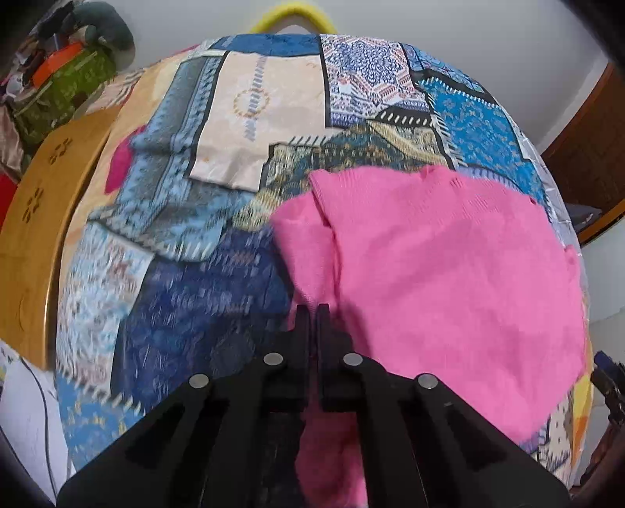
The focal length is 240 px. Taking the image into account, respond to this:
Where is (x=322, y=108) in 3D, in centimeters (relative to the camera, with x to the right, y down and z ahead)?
(1.3, -19.8, 29.0)

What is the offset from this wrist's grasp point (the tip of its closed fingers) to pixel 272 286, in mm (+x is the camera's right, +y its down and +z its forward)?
(-26, -12, 23)

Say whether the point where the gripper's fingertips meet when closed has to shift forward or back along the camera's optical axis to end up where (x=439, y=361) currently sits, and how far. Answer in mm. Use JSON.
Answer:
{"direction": "back", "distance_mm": 25}

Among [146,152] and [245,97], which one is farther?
[245,97]

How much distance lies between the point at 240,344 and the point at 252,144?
0.244 m

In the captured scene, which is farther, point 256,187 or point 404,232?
point 256,187

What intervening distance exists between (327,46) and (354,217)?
15.67 inches

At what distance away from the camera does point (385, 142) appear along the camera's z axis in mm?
260

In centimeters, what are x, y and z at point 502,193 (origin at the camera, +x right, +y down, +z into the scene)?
(19.6, -6.0, 18.5)

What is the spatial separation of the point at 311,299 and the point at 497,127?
1.619 ft

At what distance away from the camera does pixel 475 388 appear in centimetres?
9.6

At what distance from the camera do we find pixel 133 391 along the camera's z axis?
119 millimetres

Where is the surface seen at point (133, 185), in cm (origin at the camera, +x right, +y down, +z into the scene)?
(-20.6, -7.7, 21.2)

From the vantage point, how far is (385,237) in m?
0.148

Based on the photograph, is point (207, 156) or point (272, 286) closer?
point (272, 286)

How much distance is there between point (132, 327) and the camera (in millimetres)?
144

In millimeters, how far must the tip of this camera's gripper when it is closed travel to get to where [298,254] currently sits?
34

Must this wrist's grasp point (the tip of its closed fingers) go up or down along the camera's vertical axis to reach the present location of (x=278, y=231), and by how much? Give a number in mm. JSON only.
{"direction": "up", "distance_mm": 48}

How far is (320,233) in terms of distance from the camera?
0.482 feet

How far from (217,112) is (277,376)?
337 millimetres

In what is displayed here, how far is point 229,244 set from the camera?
0.563 feet

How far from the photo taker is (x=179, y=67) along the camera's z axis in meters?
0.271

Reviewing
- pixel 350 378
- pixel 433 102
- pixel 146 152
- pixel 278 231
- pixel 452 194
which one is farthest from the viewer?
pixel 433 102

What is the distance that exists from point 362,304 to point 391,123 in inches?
10.11

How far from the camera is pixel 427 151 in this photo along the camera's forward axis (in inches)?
9.86

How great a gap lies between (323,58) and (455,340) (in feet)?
1.467

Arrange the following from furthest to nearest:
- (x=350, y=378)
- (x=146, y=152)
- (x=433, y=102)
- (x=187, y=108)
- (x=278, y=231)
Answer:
(x=433, y=102), (x=187, y=108), (x=146, y=152), (x=278, y=231), (x=350, y=378)
